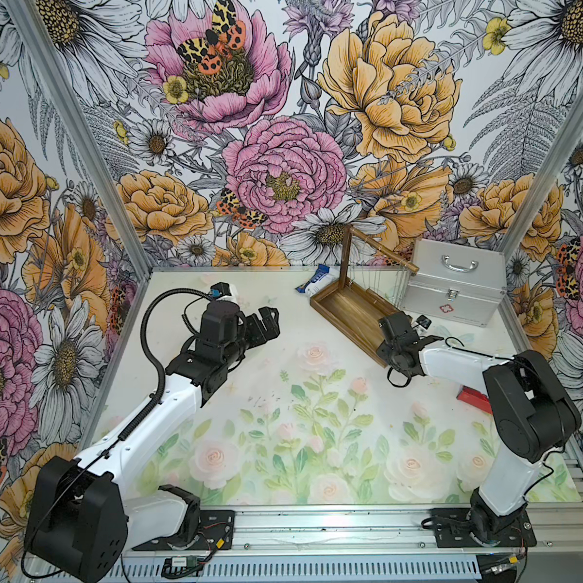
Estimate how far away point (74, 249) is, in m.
0.904
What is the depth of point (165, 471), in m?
0.831
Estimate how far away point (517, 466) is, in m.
0.555
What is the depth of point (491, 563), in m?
0.727
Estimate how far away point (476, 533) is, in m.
0.719
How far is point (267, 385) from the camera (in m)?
0.974
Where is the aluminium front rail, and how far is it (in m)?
(278, 530), 0.769 m
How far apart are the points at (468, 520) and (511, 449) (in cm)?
33.2
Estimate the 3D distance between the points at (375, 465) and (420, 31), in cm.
94.2
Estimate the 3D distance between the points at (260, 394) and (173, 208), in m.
0.604
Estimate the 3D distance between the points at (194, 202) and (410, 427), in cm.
85.8
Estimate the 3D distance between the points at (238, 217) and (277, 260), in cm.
21.1
